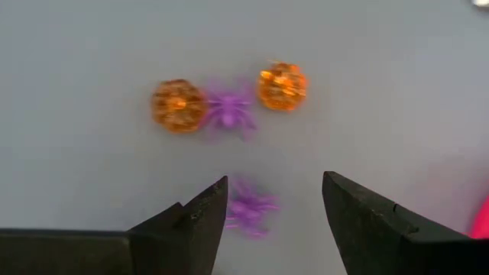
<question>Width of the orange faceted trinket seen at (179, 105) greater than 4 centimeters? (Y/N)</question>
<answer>N</answer>
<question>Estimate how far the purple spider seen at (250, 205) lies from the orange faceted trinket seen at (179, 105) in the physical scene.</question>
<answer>They're about 5.9 centimeters apart.</answer>
